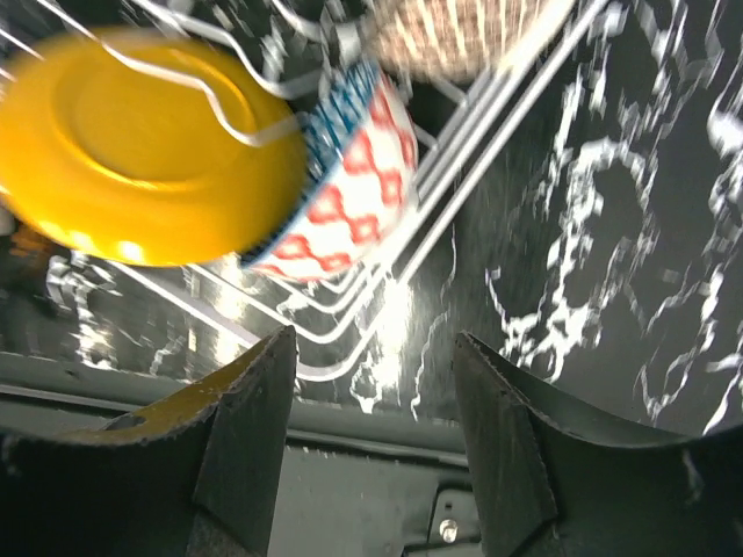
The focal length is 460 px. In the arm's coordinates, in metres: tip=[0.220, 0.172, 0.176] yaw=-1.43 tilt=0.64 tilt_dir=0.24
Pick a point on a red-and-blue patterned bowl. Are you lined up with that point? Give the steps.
Red-and-blue patterned bowl: pixel (347, 173)
Spot straight below the gripper: (392, 254)
Error right in the image ≈ -0.016 m
Error up in the image ≈ 0.054 m
Image right, in the arm's axes = (cos(yaw), sin(yaw)) = (cos(-1.43), sin(-1.43)) = (0.140, -0.990)
Image up, in the arm's axes = (-sin(yaw), cos(yaw)) = (0.990, 0.140)
Move = error right × image right + error up × image up = -0.016 × (0.140, -0.990) + 0.054 × (0.990, 0.140) = (0.051, 0.023) m
Target = tip + move = (0.220, 0.172) + (0.051, 0.023) = (0.271, 0.195) m
Length of the move = √(0.051² + 0.023²) = 0.056 m
Lined up (within 0.02 m)? 0.056 ≥ 0.02, so no
